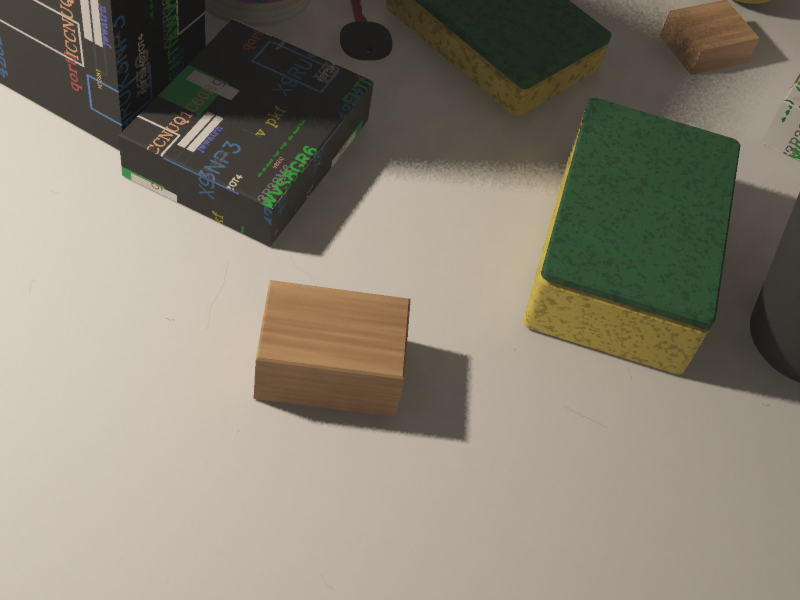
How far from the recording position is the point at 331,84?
0.523 m

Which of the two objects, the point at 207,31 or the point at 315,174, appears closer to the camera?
the point at 315,174

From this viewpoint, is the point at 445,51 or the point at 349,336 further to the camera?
the point at 445,51

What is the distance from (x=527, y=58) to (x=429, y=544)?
251 millimetres

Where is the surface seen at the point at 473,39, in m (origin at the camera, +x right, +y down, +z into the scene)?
(0.036, -0.127, 0.558)

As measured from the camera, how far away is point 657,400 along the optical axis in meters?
0.475

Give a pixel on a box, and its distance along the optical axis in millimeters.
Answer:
(246,130), 499 millimeters

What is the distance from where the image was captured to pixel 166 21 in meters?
0.492

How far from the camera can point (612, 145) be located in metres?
0.503

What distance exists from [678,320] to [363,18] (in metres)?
0.242

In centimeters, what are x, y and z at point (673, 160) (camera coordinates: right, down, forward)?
(12.0, -6.1, 50.3)

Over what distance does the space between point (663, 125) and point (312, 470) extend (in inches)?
8.83

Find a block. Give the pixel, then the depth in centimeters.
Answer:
[709,36], 59.5 centimeters

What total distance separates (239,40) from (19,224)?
0.133m

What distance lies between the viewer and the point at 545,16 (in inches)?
22.63

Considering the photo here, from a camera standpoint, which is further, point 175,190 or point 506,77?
point 506,77

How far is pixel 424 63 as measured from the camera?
57.9 centimetres

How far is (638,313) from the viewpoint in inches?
18.07

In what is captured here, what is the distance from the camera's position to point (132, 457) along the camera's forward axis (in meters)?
0.428
